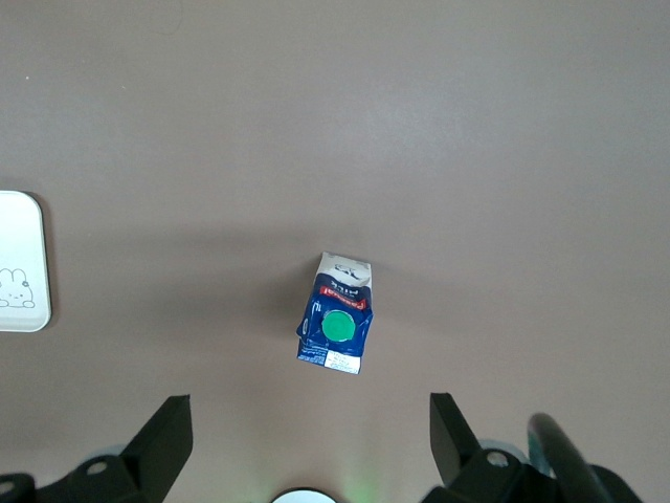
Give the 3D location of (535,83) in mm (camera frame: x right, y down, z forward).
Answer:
(280, -240, 568)

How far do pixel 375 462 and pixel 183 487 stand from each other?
338mm

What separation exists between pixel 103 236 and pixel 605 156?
2.491 feet

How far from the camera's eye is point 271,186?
23.55 inches

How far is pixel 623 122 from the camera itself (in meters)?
0.578

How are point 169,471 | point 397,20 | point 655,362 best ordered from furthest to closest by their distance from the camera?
point 655,362, point 397,20, point 169,471

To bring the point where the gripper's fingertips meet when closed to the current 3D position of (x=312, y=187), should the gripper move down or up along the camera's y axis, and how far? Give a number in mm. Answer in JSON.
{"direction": "up", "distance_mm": 157}

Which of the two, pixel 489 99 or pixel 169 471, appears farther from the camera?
pixel 489 99

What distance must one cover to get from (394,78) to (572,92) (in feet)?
0.834

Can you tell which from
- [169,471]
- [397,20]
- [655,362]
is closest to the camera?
[169,471]

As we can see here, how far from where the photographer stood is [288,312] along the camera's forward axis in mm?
637

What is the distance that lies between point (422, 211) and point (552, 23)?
309 mm

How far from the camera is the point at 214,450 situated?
2.250 feet

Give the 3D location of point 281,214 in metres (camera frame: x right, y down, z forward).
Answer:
(-0.084, -0.058, 0.607)

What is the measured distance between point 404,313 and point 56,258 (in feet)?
1.797

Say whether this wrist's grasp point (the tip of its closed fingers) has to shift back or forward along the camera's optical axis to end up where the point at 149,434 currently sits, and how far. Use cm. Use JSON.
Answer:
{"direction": "back", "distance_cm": 4.3}

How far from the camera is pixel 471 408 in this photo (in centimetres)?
66.8

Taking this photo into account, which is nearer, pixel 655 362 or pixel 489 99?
pixel 489 99

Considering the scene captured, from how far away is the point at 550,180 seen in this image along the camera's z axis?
595mm

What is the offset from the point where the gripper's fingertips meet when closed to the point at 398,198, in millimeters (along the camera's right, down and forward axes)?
(101, -141, 437)

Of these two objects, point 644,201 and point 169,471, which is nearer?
point 169,471

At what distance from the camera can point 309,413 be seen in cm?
67.1

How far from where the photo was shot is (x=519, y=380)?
65.8 centimetres

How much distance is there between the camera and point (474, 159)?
589 millimetres

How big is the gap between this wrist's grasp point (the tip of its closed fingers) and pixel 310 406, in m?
0.541

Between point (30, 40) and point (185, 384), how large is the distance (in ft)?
1.806

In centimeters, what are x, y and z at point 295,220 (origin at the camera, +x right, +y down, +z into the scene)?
(-6.2, -4.9, 60.8)
